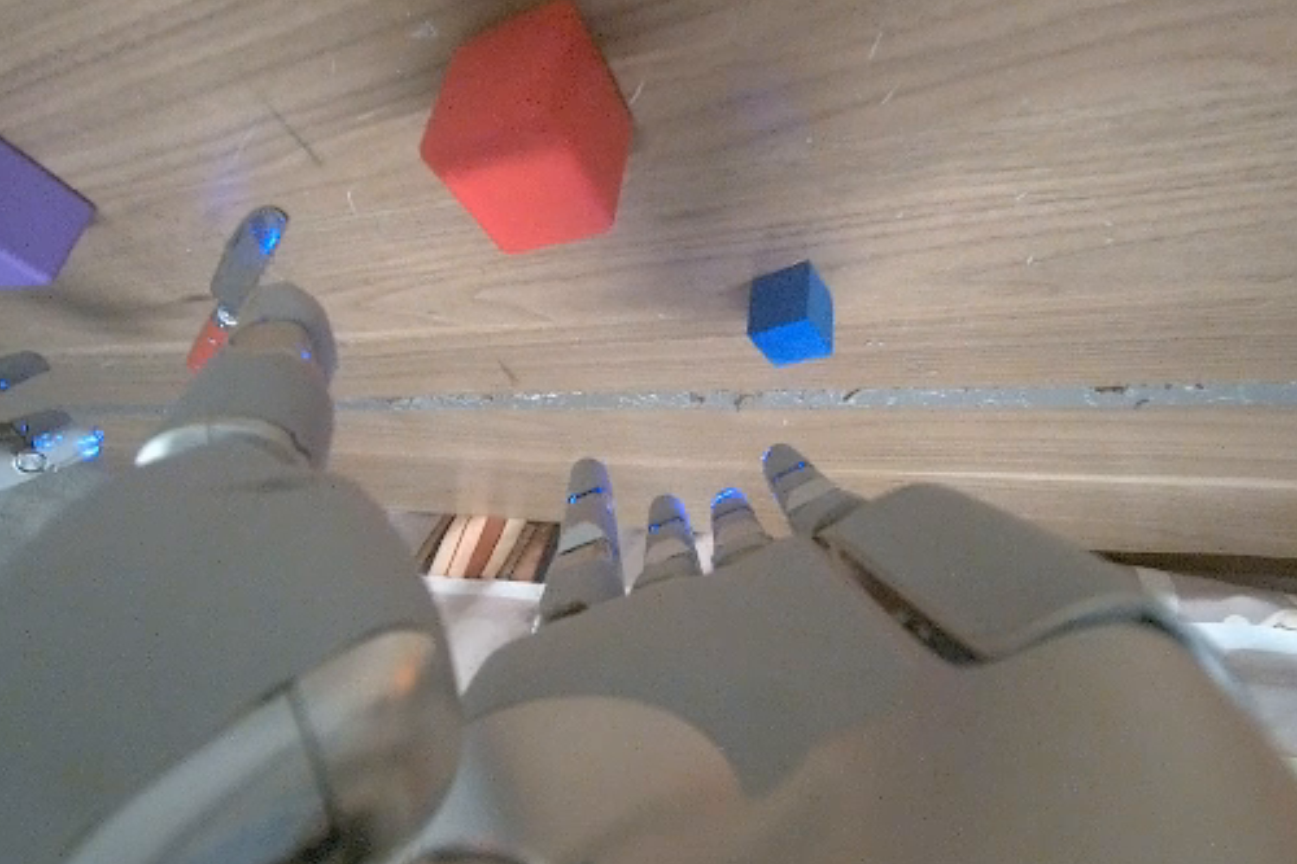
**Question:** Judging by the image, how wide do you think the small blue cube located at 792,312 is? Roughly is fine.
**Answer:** Approximately 3 centimeters.

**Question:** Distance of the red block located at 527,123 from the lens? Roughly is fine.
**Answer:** About 14 centimeters from the camera.

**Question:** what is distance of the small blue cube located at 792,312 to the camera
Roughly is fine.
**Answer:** It's roughly 22 centimeters from the lens.

